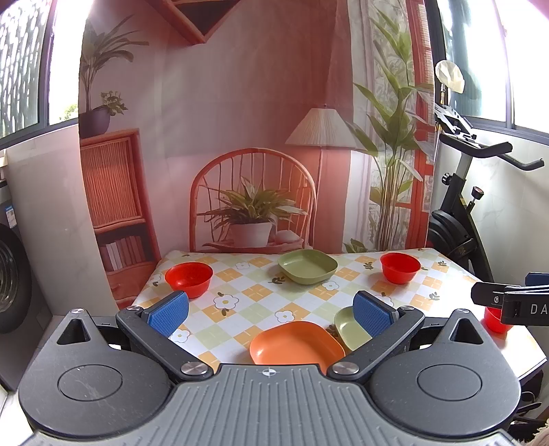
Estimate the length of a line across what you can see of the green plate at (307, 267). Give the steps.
True size ≈ 15.5 cm
Opposite edges: (280, 267), (337, 267)
Apparent size = 337 − 280 = 57 px
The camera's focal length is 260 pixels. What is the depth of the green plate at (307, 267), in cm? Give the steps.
Distance = focal length × true size / apparent size = 260 × 15.5 / 57 = 70.7 cm
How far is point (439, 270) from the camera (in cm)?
65.8
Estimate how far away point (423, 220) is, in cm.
91.5
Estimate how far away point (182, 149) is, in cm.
68.7
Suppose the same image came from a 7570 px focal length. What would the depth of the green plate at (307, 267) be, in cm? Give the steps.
Distance = focal length × true size / apparent size = 7570 × 15.5 / 57 = 2058.5 cm
